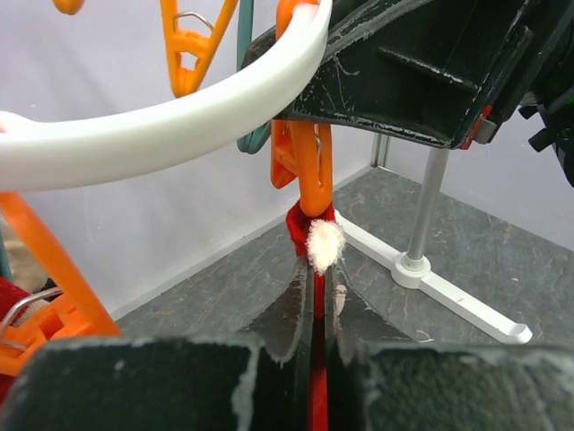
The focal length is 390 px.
**Question:** what's the gap in depth from the spot at pixel <313, 267> to the spot at pixel <553, 198>
Use mm. A rough figure will do.
**Answer:** 536 millimeters

**Question:** Say the depth of the spot at pixel <122, 65>. Use mm. A rough figure will do.
**Answer:** 450 millimeters

**Question:** What's the distance from my viewpoint to the spot at pixel <134, 265>, in mm? A rough figure will do.
**Answer:** 567 millimeters

